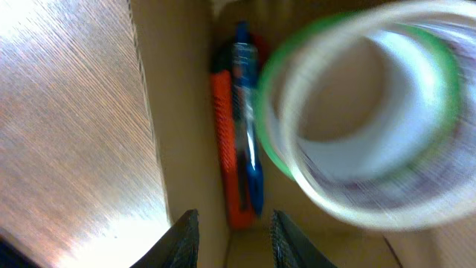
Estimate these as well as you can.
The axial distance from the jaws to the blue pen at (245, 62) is 3.1 in.
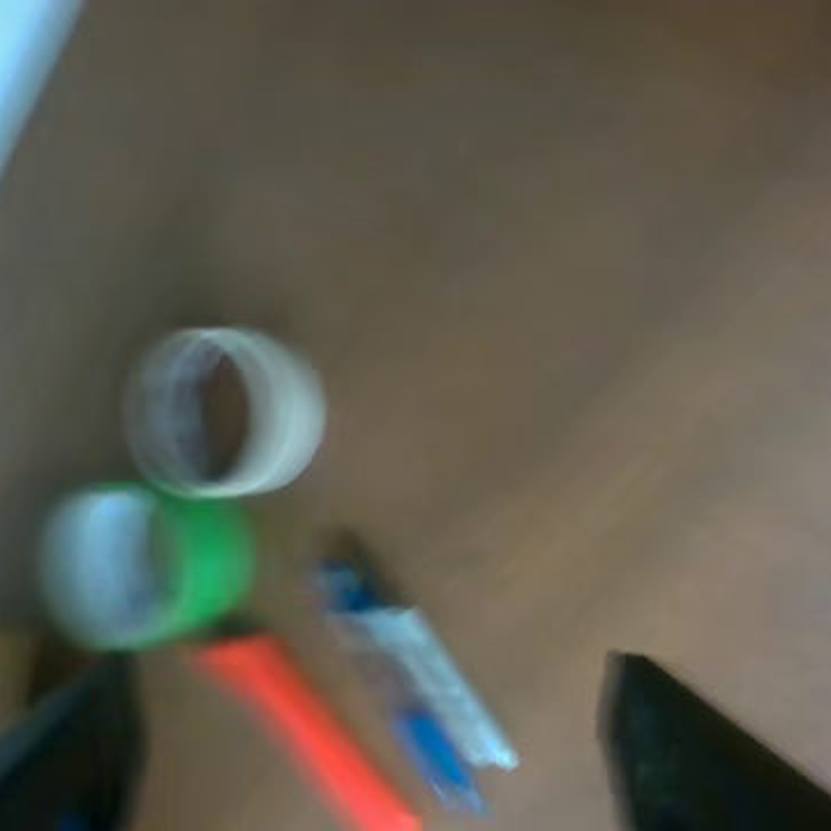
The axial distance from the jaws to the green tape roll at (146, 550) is 11.9 in.
